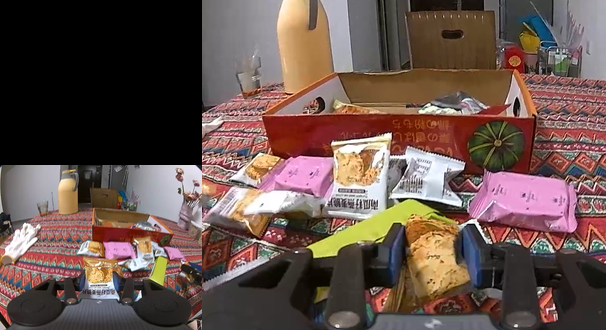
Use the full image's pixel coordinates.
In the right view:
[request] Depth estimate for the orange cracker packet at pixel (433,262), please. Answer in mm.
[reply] 120 millimetres
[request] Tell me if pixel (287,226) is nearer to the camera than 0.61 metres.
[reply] Yep
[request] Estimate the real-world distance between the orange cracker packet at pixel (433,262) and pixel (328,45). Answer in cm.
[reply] 72.4 centimetres
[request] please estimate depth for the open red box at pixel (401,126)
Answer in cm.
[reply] 31.2 centimetres
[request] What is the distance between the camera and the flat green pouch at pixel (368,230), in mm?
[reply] 228 millimetres
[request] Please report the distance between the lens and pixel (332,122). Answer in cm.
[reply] 33.0 centimetres
